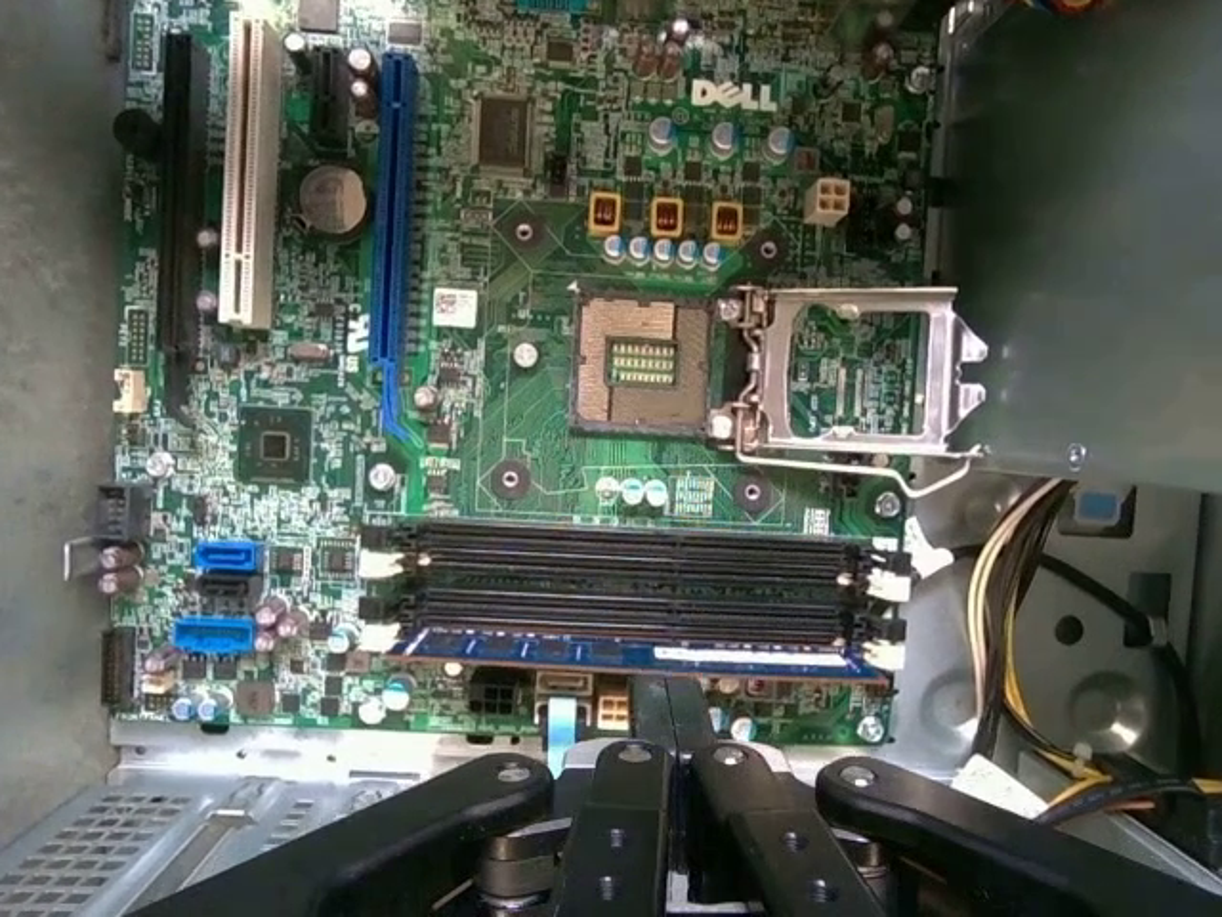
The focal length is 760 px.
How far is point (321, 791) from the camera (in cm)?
23.4
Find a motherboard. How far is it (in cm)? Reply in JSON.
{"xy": [480, 440], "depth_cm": 23.0}
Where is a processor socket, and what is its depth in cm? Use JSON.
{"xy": [640, 365], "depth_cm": 23.1}
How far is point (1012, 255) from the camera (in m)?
0.201
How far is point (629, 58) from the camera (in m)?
0.227
